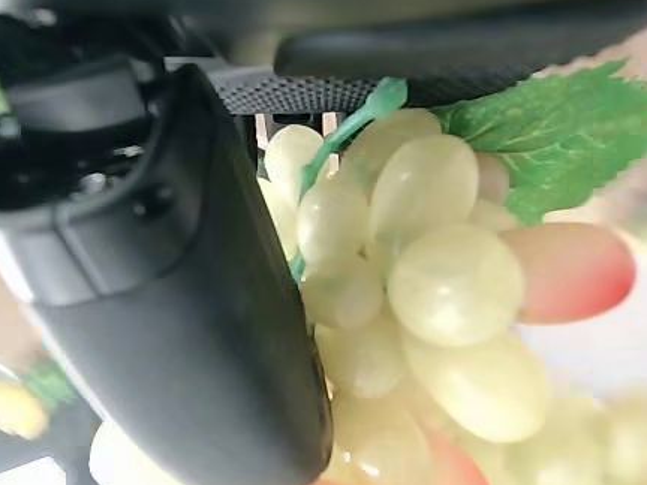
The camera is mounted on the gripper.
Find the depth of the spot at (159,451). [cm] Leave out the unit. 7.6
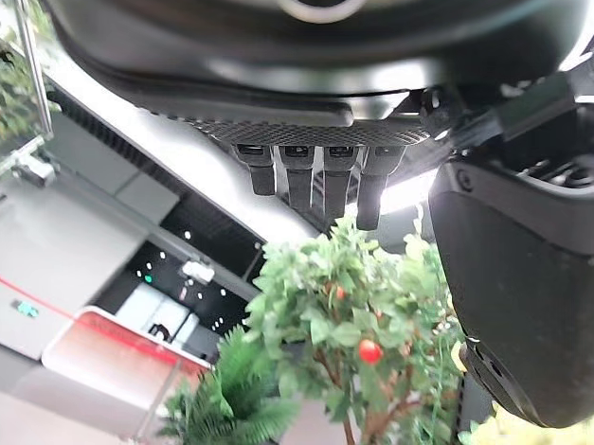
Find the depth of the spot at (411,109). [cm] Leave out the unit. 6.5
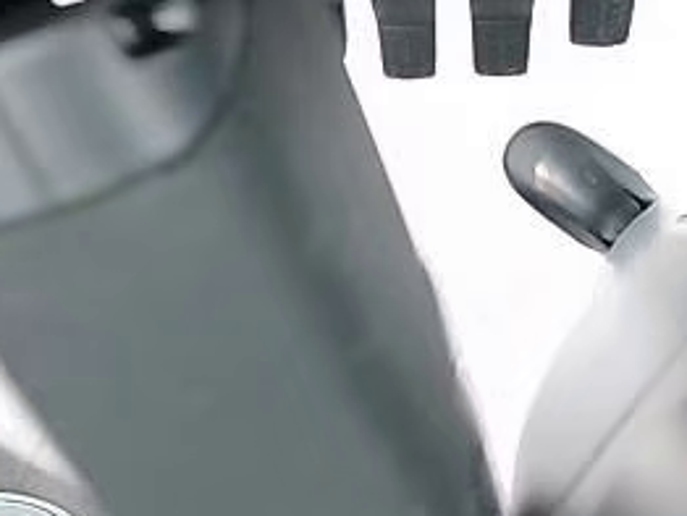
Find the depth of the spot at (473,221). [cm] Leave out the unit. 58.8
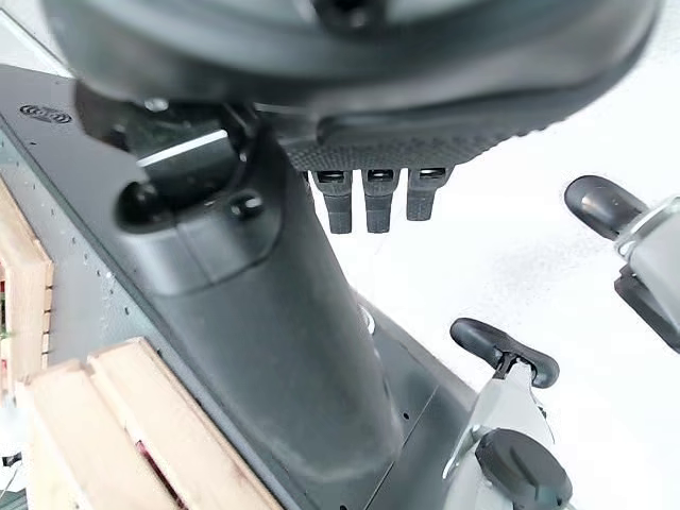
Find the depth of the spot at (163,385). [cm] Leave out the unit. 43.2
